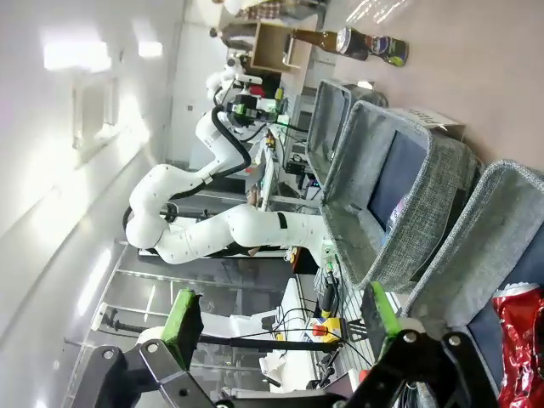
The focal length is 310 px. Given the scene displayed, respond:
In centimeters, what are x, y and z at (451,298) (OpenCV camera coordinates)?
(21.6, 10.7, 31.8)

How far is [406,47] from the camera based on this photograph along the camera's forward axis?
49.7 cm

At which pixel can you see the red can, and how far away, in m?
(524,339), 0.185 m

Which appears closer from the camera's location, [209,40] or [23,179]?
[23,179]

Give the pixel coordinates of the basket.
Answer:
[484,220]

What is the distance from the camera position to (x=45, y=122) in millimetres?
1847

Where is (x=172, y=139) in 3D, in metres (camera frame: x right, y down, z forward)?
(-1.713, -1.192, 5.003)

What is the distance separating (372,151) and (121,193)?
357.7cm

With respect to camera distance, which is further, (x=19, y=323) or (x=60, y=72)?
(x=60, y=72)

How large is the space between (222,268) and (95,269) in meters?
1.706

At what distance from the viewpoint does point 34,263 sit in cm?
190.2

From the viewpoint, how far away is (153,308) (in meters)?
3.276

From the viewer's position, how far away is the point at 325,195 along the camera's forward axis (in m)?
0.608

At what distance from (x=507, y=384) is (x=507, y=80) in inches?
13.02

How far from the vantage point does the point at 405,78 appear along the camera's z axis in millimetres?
506

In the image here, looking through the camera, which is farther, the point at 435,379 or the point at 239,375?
the point at 239,375

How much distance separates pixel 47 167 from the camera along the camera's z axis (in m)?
1.974

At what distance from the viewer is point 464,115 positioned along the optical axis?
13.89 inches

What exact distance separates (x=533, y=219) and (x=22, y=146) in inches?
98.31
